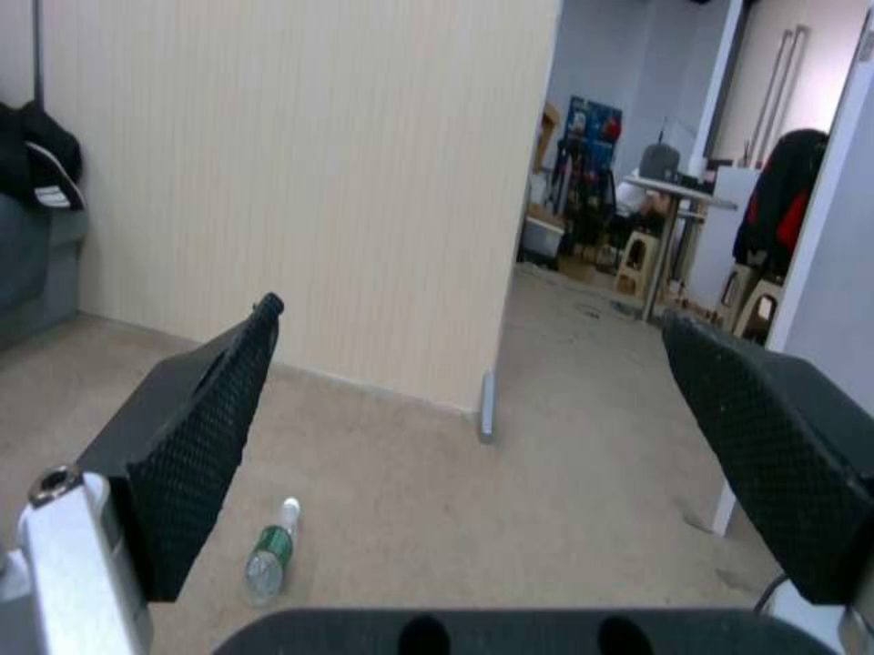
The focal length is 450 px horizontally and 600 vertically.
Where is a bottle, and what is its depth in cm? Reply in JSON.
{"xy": [274, 549], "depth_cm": 68.2}
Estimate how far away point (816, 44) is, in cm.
376.0
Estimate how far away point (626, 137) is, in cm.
630.3
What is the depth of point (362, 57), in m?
1.16
